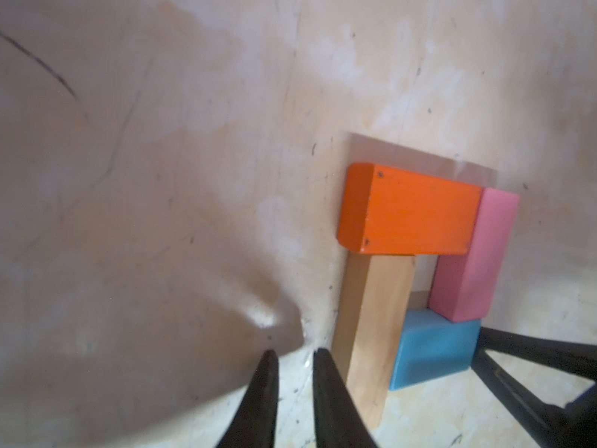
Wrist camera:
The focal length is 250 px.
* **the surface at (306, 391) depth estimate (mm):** 109
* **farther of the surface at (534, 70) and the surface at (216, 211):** surface at (534, 70)
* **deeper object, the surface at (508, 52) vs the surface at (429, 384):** surface at (429, 384)
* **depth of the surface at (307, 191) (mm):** 90
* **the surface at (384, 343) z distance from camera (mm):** 105
